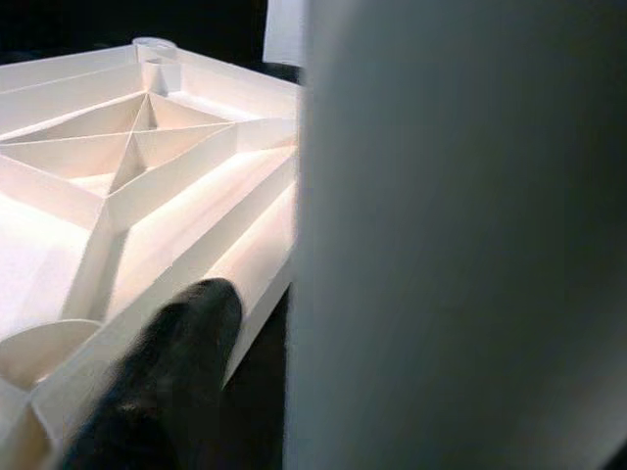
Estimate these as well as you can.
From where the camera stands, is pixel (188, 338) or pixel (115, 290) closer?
Pixel (188, 338)
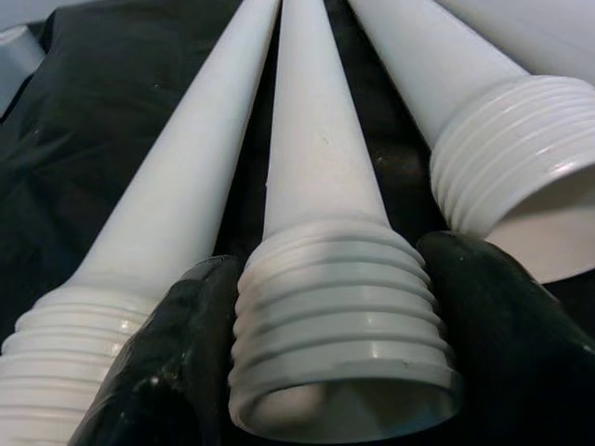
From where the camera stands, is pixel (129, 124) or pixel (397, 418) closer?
Pixel (397, 418)
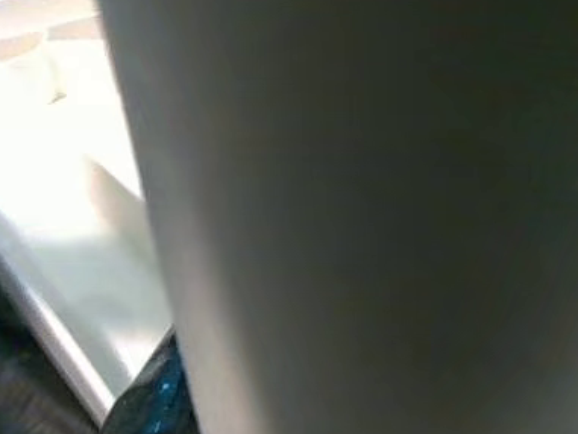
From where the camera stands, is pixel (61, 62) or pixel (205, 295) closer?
Pixel (205, 295)
